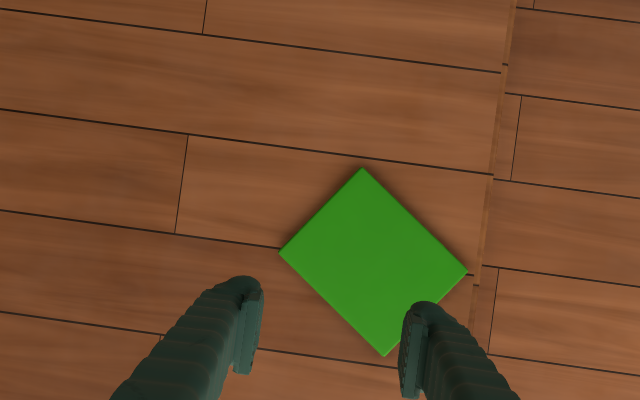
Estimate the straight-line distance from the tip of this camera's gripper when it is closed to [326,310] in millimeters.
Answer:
277

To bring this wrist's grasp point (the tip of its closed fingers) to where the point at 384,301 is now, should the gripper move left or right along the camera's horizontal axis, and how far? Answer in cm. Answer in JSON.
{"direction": "right", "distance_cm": 6.3}

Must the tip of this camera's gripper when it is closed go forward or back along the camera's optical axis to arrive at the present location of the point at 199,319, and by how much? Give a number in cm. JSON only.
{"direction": "back", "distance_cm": 7.7}

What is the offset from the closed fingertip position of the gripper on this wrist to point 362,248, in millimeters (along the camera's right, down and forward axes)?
(39, -23, 265)

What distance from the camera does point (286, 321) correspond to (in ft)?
1.863

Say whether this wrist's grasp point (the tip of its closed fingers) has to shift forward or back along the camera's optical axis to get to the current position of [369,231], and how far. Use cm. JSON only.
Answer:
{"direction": "forward", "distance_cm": 26.5}

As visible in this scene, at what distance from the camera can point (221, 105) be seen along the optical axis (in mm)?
573

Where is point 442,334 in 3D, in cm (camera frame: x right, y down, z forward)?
(5.9, 6.5, 25.2)

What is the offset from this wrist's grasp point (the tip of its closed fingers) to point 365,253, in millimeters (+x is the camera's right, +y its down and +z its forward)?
(43, -18, 265)

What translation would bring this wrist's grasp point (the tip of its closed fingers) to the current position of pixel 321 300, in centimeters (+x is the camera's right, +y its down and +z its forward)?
(-0.4, 3.4, 27.4)

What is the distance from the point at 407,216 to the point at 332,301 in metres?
0.121

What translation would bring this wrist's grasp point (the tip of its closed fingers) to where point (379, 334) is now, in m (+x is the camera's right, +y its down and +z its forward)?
(0.057, 0.068, 0.264)

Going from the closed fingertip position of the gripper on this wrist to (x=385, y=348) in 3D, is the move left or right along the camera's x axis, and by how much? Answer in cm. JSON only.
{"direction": "right", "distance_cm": 6.4}

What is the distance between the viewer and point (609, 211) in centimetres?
66.1

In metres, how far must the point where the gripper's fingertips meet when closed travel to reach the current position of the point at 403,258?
0.277

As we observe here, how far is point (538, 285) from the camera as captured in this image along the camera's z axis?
66.1 cm

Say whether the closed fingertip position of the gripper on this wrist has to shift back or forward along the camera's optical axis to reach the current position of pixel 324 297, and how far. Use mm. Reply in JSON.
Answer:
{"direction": "forward", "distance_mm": 266}

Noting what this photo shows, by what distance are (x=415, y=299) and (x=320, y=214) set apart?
135 millimetres

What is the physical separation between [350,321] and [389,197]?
0.138 meters

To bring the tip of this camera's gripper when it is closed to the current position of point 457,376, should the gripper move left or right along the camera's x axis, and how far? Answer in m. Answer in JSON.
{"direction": "right", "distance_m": 0.044}
